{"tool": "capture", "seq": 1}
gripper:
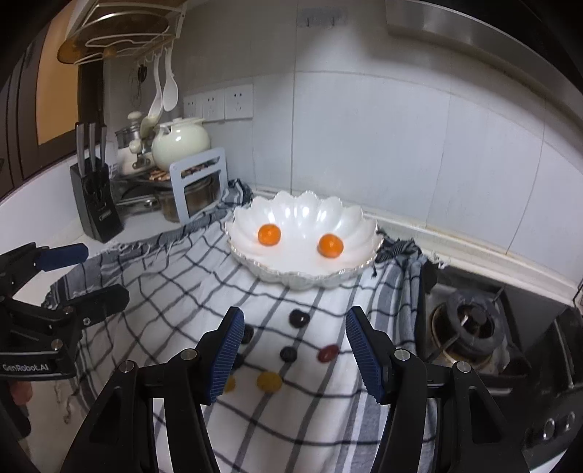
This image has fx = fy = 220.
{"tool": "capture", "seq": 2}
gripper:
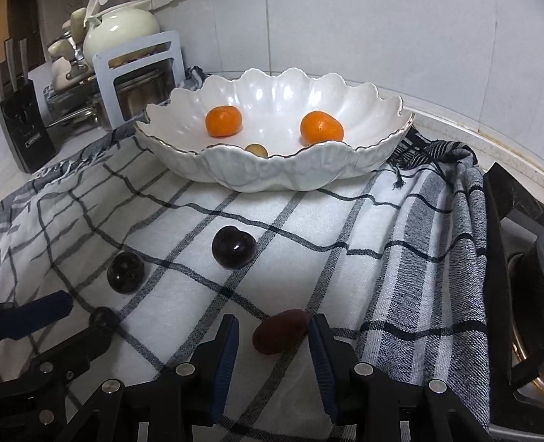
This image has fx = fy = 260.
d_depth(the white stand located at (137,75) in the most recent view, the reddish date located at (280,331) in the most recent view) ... 24.1 centimetres.
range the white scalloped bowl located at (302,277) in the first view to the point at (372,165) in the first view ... 30.9 centimetres.
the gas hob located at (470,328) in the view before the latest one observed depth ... 23.7 centimetres.
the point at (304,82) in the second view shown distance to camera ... 34.0 centimetres.
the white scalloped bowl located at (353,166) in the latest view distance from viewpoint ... 17.4 centimetres.
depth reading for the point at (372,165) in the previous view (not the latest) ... 44.0 centimetres.
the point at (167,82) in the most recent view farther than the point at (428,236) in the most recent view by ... 26.2 centimetres.
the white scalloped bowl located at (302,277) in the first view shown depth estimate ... 28.6 centimetres.
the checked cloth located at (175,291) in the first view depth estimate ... 34.0 centimetres.
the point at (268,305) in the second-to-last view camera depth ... 33.2 centimetres.
